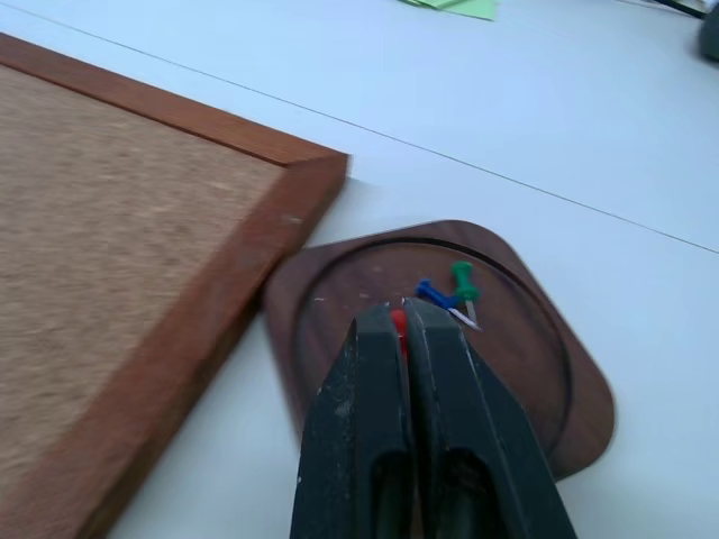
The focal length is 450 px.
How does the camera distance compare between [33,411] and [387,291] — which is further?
[387,291]

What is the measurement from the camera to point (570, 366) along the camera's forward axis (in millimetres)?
133

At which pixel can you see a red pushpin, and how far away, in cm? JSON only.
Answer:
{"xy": [399, 326], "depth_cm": 8.9}

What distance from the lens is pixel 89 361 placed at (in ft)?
0.386

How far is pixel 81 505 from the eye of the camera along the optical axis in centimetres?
9.4

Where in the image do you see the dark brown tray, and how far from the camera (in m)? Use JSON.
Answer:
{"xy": [539, 387], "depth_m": 0.129}

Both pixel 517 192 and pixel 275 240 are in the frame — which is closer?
pixel 275 240

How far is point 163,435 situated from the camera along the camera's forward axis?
4.36 inches

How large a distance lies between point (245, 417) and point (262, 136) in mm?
112

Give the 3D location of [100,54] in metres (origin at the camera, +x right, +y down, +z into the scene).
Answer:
(-0.128, -0.110, 0.222)

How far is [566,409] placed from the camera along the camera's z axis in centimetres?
12.6

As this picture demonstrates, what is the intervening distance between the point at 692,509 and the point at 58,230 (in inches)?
8.23

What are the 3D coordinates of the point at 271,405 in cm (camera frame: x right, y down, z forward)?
(-2.3, 3.8, 12.5)

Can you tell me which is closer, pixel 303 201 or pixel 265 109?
pixel 303 201

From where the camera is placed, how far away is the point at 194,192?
0.161m

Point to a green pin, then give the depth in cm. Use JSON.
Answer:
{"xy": [463, 277], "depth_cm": 14.5}

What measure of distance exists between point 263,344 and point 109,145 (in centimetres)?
10.4

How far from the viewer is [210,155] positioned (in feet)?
0.572

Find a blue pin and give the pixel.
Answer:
(427,292)

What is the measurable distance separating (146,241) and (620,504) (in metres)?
0.163

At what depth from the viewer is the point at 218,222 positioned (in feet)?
0.504
